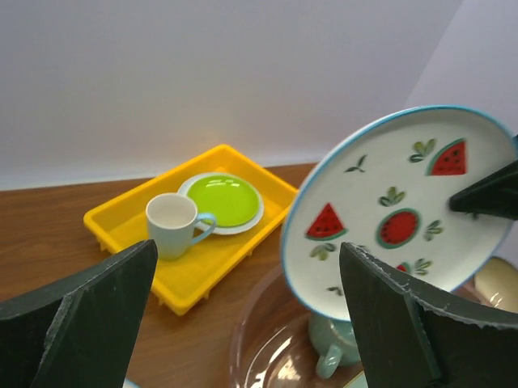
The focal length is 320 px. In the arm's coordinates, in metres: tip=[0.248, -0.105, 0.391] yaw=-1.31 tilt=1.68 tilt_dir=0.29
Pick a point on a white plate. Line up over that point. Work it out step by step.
White plate: pixel (434, 242)
Going straight down, the gripper lands: below the picture
Gap right in the picture: about 0.184 m
Gap up in the picture: about 0.091 m
Picture right, in the arm's axes = (cos(yaw), sin(yaw)) = (cos(-1.31), sin(-1.31)) = (0.258, -0.966)
Picture up, in the arm's axes = (-sin(yaw), cos(yaw)) = (0.966, 0.258)
Move = gap right * picture right + gap up * picture up = 0.184 * (0.258, -0.966) + 0.091 * (0.966, 0.258) = (0.135, -0.154) m
Goal = tip + move = (0.248, -0.105) + (0.135, -0.154) = (0.383, -0.259) m
Length of the move = sqrt(0.135^2 + (-0.154)^2) = 0.205 m
Lined up already (within 0.02 m)? 0.205 >= 0.02, so no
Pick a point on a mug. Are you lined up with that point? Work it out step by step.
Mug: pixel (171, 212)
Going straight down, the gripper lands: below the picture
Gap right in the picture: about -0.089 m
Gap up in the picture: about 0.302 m
Picture right, in the arm's axes = (cos(yaw), sin(yaw)) = (cos(-1.31), sin(-1.31)) = (0.258, -0.966)
Picture up, in the arm's axes = (-sin(yaw), cos(yaw)) = (0.966, 0.258)
Move = gap right * picture right + gap up * picture up = -0.089 * (0.258, -0.966) + 0.302 * (0.966, 0.258) = (0.269, 0.164) m
Goal = tip + move = (0.248, -0.105) + (0.269, 0.164) = (0.517, 0.059) m
Length of the move = sqrt(0.269^2 + 0.164^2) = 0.315 m
Lined up (within 0.02 m)? 0.315 >= 0.02, so no
